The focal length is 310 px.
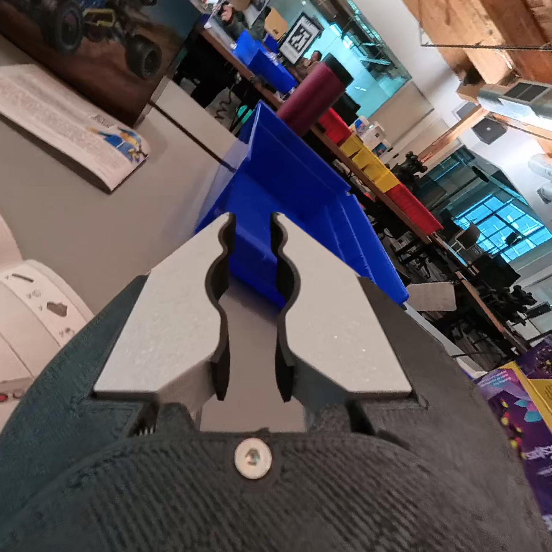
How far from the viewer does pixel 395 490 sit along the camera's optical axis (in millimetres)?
52

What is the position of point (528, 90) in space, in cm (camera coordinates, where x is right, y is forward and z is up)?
(347.9, 429.8, 261.0)

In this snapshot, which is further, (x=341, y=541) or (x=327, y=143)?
(x=327, y=143)

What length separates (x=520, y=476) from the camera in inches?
2.32

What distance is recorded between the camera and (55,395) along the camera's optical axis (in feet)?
0.203

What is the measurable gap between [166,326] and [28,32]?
0.368 metres

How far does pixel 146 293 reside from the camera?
0.280ft

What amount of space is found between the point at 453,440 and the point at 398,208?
6.362ft

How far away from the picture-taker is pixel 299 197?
527 mm

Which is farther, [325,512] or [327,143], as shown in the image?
[327,143]

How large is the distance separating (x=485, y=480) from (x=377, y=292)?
4.5cm

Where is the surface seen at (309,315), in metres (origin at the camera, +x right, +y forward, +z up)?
(0.008, 0.083, -0.009)

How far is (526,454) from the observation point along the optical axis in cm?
30.2

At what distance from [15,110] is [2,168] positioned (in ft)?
0.221

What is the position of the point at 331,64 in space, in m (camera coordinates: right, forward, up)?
(0.082, 0.435, 0.318)

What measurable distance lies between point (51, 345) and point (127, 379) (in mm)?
105

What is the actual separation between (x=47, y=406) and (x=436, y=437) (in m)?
0.074

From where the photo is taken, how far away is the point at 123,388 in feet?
0.211

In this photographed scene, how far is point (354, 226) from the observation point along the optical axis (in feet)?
1.485

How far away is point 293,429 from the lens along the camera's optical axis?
0.817ft
